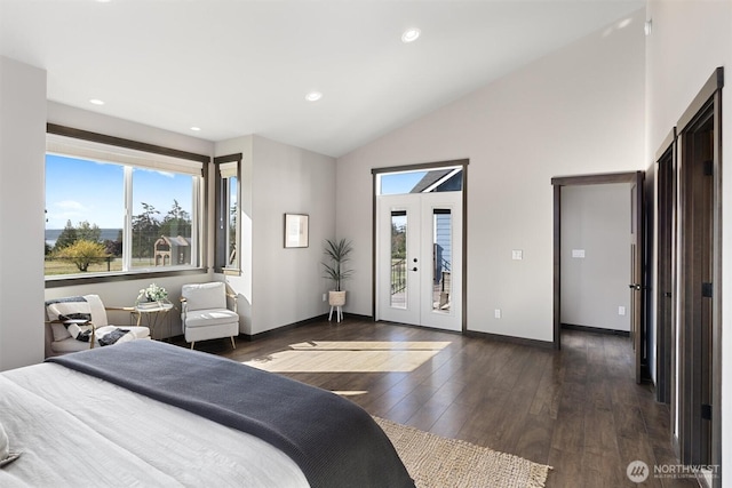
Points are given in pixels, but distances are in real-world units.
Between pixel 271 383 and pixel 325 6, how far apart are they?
2940 mm

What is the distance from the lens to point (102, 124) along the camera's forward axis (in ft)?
14.1

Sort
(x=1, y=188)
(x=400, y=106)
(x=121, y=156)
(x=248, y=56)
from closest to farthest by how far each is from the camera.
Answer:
(x=1, y=188), (x=248, y=56), (x=121, y=156), (x=400, y=106)

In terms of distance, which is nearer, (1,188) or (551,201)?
(1,188)

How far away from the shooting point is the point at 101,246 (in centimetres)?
442

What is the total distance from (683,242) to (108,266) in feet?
17.7

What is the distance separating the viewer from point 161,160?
493cm

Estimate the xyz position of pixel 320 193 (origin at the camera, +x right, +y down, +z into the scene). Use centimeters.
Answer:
(-75, -84, 638)

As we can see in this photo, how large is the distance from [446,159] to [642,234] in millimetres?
2672

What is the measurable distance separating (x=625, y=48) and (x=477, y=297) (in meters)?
3.46

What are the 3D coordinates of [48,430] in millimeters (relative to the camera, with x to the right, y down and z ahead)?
(-1153, 677, 1396)

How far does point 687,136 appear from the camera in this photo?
236cm

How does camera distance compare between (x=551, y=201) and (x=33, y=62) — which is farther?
(x=551, y=201)

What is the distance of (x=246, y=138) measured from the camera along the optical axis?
518 cm

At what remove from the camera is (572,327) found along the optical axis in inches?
233

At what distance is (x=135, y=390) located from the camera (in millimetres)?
1737

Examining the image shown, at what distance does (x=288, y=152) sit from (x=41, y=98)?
2.96 meters

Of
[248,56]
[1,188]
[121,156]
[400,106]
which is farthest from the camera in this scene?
[400,106]

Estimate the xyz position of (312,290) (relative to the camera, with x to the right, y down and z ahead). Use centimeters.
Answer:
(-87, 76, 625)

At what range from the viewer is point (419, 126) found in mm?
5891

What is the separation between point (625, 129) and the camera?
14.6 feet

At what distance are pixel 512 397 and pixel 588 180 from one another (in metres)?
2.86

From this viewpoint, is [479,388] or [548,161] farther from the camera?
[548,161]
